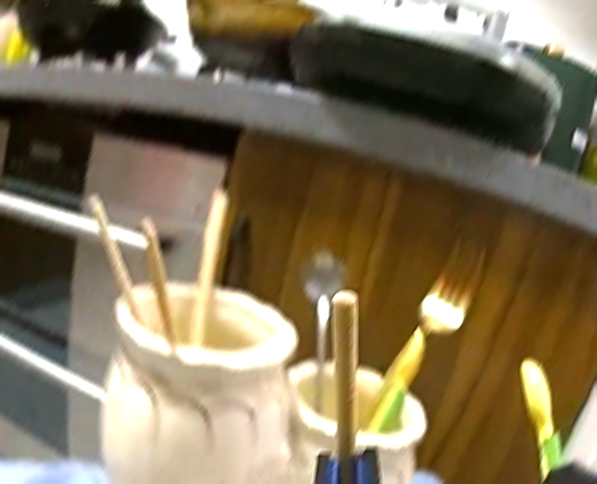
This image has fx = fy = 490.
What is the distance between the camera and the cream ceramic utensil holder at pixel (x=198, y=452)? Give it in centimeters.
19.0 centimeters
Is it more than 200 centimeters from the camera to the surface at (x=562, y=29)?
no
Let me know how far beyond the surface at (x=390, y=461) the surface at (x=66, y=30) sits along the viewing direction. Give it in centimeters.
64.8 centimeters
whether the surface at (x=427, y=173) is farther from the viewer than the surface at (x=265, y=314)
yes
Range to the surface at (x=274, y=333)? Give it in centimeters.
23.6 centimeters
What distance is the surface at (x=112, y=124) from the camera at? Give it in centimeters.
61.0 centimeters
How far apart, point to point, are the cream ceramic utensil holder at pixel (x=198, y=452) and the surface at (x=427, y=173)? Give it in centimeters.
33.3 centimeters
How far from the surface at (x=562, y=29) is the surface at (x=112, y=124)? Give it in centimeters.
89.2 centimeters
